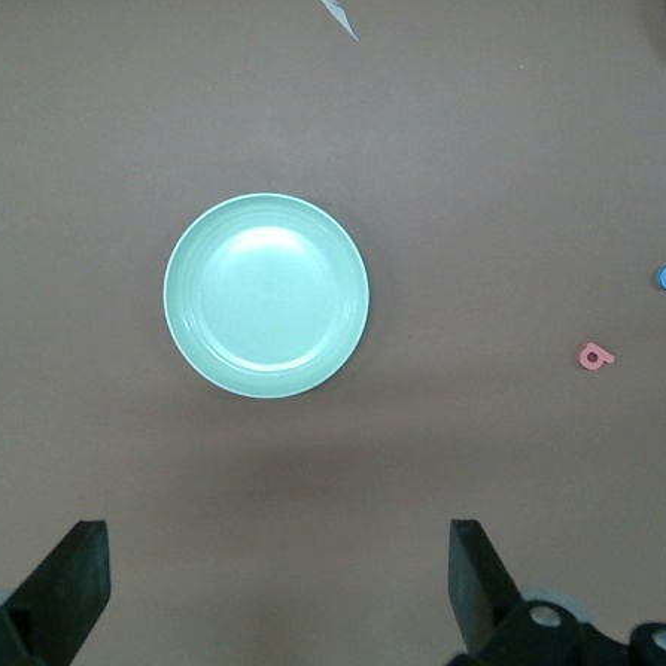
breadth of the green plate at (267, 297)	19.8 centimeters.
